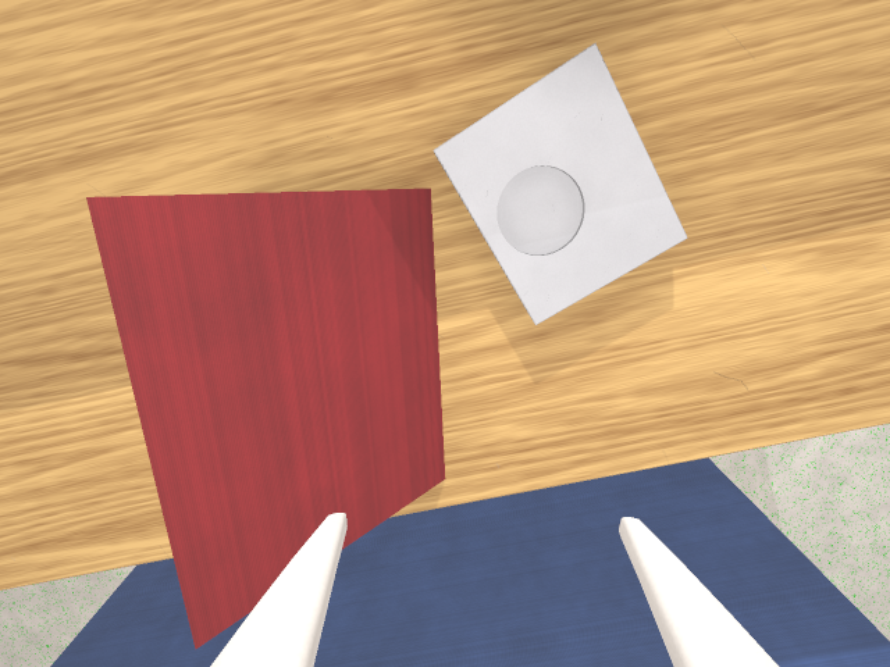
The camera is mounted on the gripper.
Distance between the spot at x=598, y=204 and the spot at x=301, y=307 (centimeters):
13
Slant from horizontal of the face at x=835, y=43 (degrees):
0
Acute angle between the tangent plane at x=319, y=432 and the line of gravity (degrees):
41
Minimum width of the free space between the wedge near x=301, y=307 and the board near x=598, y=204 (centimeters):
1
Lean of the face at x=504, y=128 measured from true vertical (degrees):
90
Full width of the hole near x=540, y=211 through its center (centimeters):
4
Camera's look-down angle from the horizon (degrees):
74
